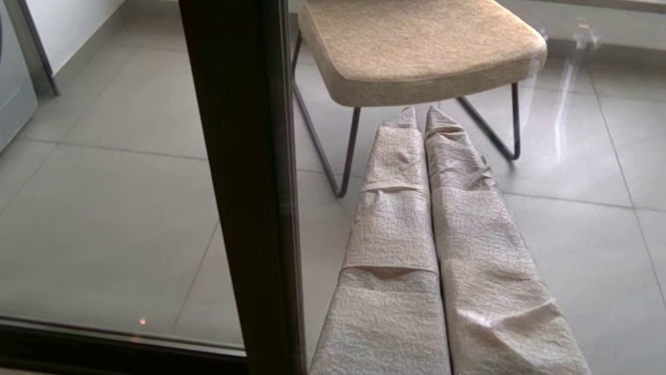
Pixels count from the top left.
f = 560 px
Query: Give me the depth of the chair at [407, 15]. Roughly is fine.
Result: 164 centimetres.
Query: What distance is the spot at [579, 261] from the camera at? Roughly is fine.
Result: 146 centimetres.
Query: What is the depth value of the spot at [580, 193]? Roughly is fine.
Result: 163 centimetres.
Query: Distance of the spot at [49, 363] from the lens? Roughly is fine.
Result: 126 centimetres.
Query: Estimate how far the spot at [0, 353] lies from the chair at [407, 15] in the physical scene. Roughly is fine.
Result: 132 centimetres.
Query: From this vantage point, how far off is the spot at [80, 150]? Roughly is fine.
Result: 179 centimetres.
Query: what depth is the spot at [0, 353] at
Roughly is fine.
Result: 127 centimetres.
